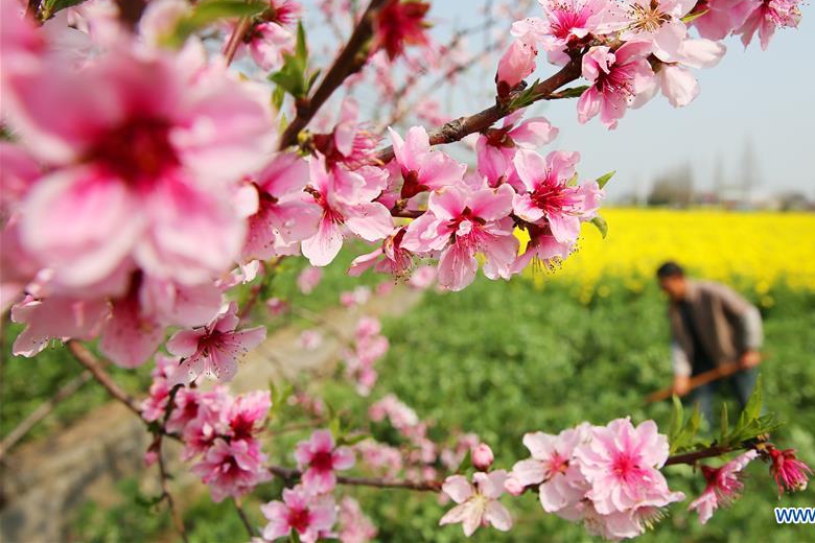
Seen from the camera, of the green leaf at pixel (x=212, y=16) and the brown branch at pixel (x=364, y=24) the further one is the brown branch.
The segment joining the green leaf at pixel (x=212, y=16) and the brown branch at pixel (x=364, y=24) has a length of 5.1 cm.
